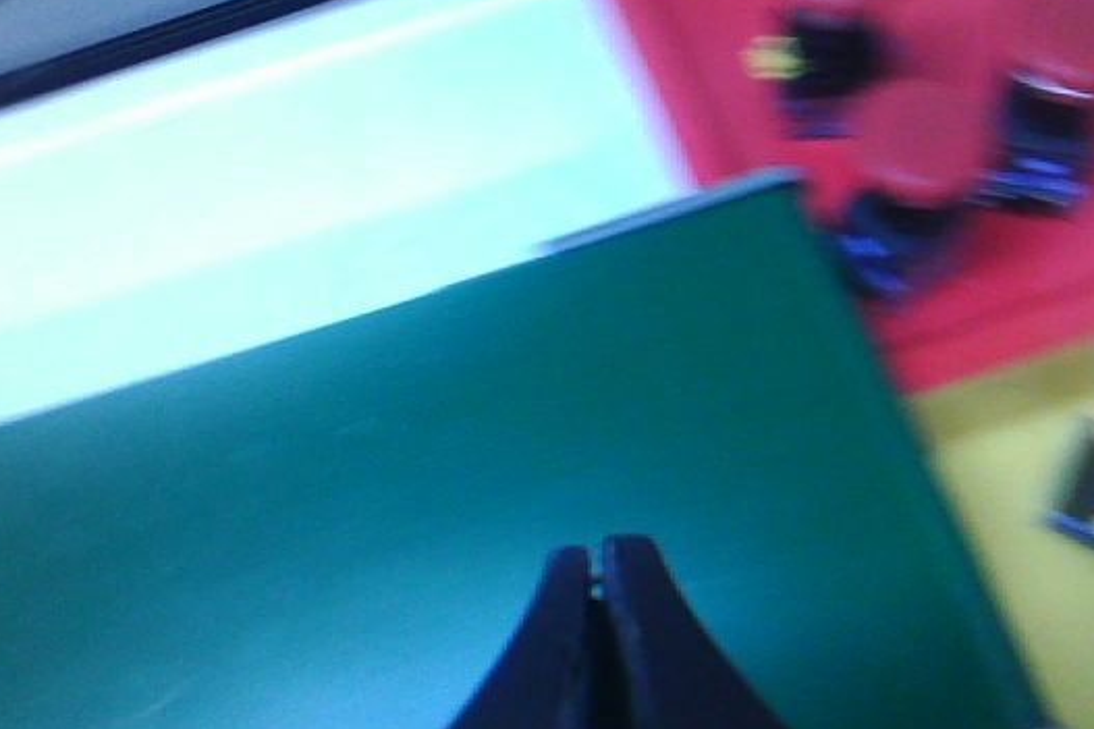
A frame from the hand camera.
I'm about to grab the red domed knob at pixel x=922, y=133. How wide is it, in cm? Approx. 3.4cm
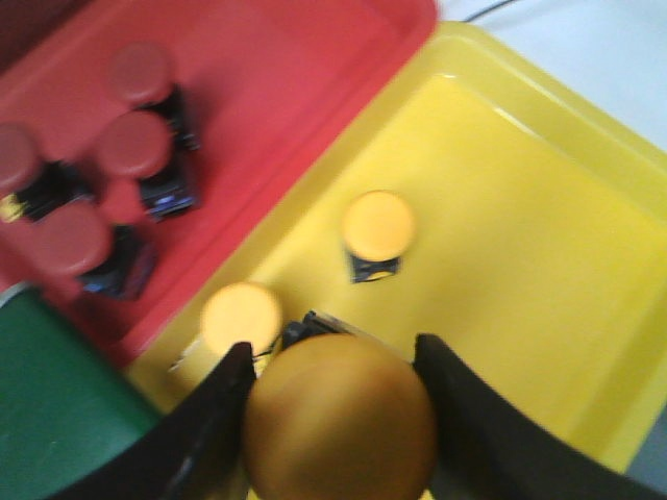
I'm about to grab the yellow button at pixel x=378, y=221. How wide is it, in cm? Approx. 3.8cm
